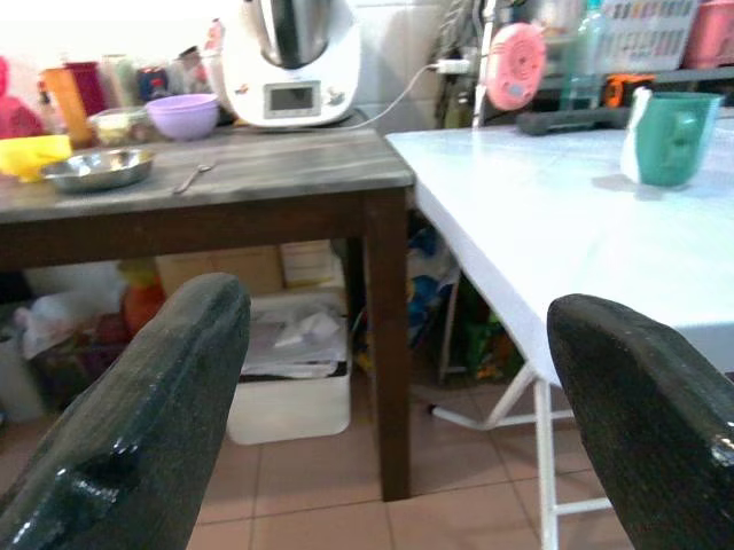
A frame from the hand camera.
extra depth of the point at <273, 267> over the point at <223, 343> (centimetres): 110.5
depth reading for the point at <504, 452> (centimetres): 107.3
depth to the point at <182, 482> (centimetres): 6.9
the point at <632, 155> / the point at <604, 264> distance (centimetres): 23.6
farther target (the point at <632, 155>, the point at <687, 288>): point at <632, 155>
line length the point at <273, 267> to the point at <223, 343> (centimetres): 112.9
